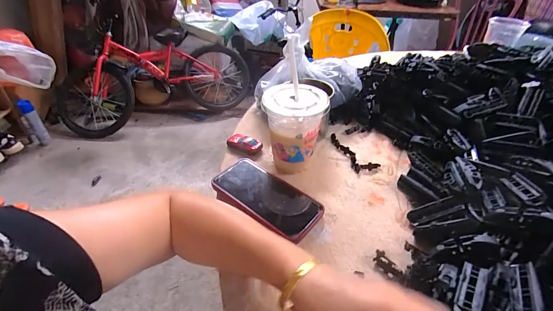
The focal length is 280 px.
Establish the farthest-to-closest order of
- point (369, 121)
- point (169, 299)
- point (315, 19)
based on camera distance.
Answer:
1. point (315, 19)
2. point (169, 299)
3. point (369, 121)

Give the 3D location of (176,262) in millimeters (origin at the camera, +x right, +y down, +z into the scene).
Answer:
(-410, 437, 1161)

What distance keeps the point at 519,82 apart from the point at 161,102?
186.3 cm

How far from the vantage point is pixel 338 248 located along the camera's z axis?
356 millimetres

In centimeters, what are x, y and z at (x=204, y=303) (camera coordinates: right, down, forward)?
(-26.1, 53.2, 102.4)

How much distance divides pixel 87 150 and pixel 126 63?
58.6cm

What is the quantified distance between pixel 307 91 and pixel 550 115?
0.373 meters

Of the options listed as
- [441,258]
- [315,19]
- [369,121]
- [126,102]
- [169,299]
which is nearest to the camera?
[441,258]

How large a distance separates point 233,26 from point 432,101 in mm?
1823

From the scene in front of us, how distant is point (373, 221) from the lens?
38.8 centimetres

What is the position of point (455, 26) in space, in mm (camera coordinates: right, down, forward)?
(1397, -1004, 2214)

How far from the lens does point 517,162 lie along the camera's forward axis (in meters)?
0.377

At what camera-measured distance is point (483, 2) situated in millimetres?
1936

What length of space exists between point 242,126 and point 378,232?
32.5 centimetres

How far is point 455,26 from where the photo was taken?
2218 mm

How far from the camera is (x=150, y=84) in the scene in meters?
1.841

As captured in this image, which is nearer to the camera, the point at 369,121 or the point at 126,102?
the point at 369,121

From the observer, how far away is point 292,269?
248 millimetres

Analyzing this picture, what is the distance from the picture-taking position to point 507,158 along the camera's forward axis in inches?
15.41

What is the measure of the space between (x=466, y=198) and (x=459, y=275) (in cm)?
12.3

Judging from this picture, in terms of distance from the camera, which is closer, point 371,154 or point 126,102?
point 371,154

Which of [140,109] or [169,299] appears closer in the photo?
[169,299]

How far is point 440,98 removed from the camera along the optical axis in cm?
51.4
